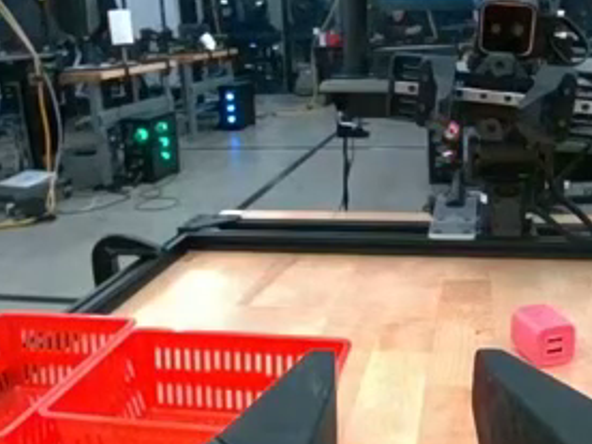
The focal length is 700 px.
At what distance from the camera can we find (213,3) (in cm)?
566.4

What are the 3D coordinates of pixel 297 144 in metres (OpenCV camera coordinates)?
(0.018, -0.563, 5.168)

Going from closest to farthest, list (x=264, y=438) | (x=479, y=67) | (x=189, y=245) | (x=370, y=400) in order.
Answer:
1. (x=264, y=438)
2. (x=370, y=400)
3. (x=479, y=67)
4. (x=189, y=245)

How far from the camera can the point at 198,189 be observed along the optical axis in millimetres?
4636

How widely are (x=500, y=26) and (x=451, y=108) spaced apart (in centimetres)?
8.6

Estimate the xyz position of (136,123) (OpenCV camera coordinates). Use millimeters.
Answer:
(-1050, -648, 4708)

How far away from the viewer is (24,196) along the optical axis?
4.14m

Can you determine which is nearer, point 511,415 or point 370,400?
point 511,415

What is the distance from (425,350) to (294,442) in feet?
1.58

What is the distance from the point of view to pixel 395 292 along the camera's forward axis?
654 mm

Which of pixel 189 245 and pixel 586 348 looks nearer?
pixel 586 348

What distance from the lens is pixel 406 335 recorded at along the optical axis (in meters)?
0.56

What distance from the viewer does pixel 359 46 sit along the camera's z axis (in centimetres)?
124.6

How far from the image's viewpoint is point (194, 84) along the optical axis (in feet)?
18.50

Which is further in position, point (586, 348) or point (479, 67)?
point (479, 67)

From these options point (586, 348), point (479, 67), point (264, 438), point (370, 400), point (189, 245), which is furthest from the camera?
point (189, 245)

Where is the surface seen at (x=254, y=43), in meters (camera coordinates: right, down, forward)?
(-0.332, -1.461, 5.824)

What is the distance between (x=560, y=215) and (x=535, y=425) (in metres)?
0.78

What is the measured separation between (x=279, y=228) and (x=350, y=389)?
398 millimetres

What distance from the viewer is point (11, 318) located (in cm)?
50.5

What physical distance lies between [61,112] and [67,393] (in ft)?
14.62

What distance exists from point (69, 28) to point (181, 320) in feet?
14.65

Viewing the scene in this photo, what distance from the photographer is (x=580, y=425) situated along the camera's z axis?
0.245ft
